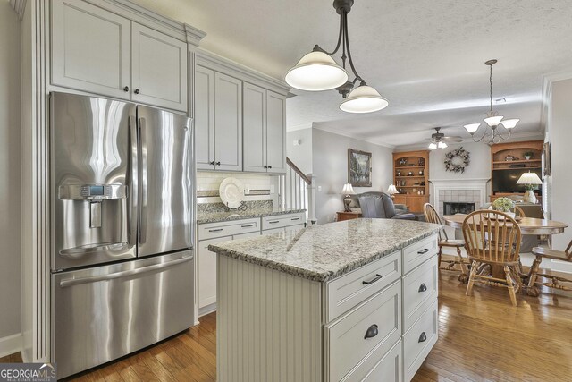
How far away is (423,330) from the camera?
1.79 meters

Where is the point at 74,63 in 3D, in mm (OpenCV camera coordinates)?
(-1362, -818, 1831)

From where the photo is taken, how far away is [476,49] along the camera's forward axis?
305cm

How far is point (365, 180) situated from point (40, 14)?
774 centimetres

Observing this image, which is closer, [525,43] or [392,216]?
[525,43]

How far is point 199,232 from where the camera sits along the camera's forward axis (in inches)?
101

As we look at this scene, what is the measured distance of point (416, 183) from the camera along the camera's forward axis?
392 inches

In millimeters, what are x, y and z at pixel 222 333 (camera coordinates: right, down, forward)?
(-307, 692, 1383)

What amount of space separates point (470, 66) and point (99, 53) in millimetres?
3900

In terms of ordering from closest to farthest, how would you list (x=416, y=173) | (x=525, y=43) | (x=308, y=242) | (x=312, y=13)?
(x=308, y=242), (x=312, y=13), (x=525, y=43), (x=416, y=173)

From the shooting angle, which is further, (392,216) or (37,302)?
(392,216)

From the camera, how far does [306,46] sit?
2973mm

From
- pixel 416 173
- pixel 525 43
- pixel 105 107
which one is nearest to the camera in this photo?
pixel 105 107

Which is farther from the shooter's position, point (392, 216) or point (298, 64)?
point (392, 216)

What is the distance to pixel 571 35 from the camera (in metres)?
2.79

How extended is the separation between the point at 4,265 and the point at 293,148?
18.1 ft

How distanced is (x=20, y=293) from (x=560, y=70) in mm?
6141

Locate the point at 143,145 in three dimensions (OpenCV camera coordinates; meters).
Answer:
(-1.02, -0.33, 2.04)

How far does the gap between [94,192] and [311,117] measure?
4689 mm

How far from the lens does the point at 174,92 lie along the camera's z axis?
7.75 ft

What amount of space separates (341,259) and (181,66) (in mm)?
2148

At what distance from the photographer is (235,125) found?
3.17 metres

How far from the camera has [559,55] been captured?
3232 millimetres
